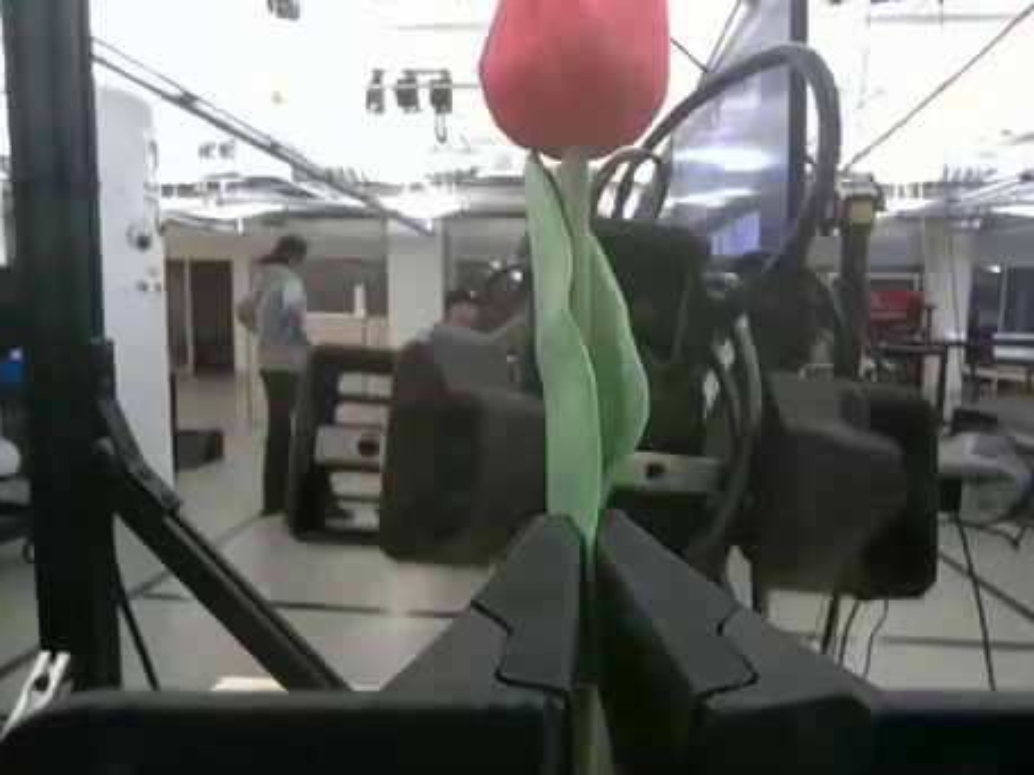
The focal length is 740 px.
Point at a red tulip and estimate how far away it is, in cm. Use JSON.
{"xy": [576, 55], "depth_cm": 10.6}
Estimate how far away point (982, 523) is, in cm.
399.8
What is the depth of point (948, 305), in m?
4.573
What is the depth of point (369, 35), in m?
4.418
